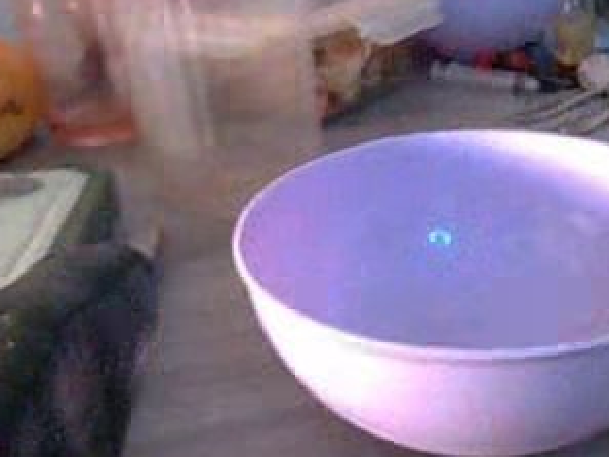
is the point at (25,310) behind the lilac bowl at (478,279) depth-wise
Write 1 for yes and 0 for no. 0
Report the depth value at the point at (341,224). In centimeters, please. 27.7
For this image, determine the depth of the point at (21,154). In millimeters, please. 492
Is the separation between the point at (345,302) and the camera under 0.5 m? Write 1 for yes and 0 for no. 1
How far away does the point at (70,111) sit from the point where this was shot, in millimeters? 502
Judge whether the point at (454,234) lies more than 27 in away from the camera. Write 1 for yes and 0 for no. 0
